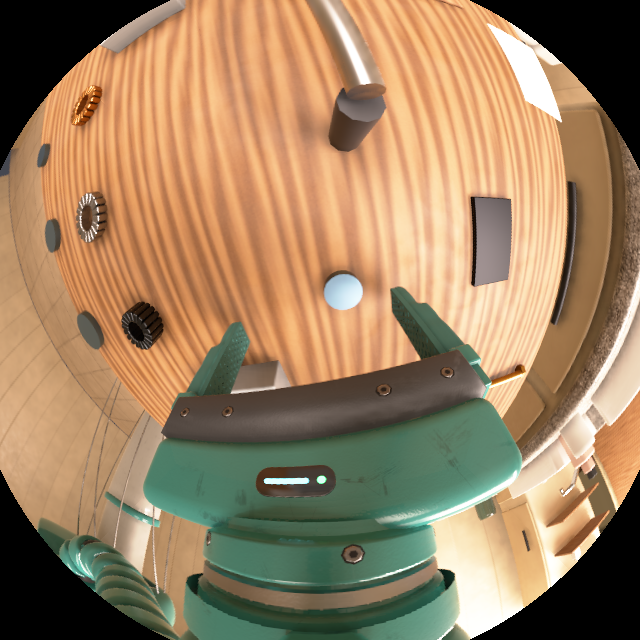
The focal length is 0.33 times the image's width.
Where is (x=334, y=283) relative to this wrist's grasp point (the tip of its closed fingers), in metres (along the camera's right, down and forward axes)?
(0.013, -0.023, -0.004)

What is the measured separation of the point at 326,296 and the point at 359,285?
0.99 inches

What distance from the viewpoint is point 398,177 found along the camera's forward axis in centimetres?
11.9

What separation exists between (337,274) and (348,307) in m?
0.03

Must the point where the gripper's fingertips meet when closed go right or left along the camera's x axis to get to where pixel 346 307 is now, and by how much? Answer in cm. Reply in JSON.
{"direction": "right", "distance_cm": 2.3}

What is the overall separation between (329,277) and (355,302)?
0.03 meters

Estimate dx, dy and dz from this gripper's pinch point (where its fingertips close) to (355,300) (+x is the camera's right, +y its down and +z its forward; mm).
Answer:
(29, -12, 3)

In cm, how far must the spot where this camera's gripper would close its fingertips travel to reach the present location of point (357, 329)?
4.6

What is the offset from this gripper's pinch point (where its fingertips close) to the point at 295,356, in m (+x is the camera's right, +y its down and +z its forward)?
(-0.020, 0.036, 0.042)

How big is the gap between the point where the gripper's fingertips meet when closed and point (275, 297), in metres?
0.04

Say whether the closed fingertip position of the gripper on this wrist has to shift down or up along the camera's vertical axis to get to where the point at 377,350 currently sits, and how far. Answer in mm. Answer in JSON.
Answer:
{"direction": "down", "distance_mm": 31}

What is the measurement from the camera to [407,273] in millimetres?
156

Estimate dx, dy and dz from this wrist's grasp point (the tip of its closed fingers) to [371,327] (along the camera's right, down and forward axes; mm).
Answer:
(48, 9, 27)

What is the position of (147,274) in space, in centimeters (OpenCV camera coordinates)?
(-15.8, -4.2, 14.7)

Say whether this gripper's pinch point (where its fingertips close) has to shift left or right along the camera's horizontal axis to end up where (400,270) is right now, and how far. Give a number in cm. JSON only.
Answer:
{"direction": "right", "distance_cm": 6.6}

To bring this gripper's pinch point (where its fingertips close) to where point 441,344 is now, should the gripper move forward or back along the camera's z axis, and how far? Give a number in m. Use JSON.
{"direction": "back", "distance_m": 0.070}

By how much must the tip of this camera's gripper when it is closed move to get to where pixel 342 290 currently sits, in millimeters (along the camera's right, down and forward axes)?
(19, -19, -1)

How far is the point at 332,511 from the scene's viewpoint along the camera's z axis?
31 mm

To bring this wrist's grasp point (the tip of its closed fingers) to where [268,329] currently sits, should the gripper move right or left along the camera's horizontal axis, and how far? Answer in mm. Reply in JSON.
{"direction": "left", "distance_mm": 41}

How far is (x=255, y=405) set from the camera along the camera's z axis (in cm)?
6.3
